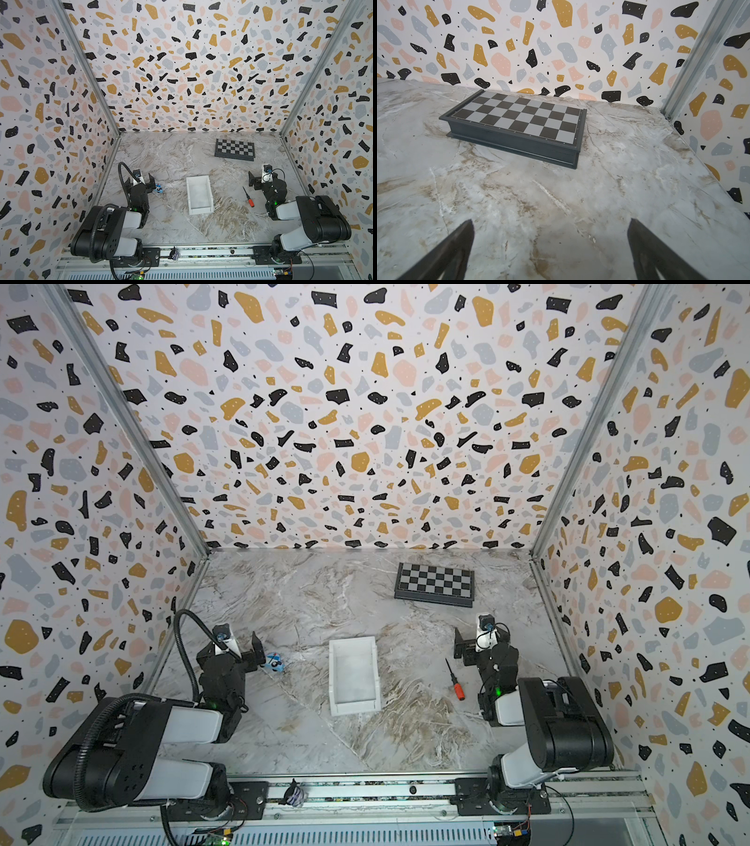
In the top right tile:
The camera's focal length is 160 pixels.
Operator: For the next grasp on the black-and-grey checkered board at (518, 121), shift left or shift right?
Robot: left
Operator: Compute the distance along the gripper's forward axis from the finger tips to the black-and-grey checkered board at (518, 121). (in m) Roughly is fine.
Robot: 0.20 m
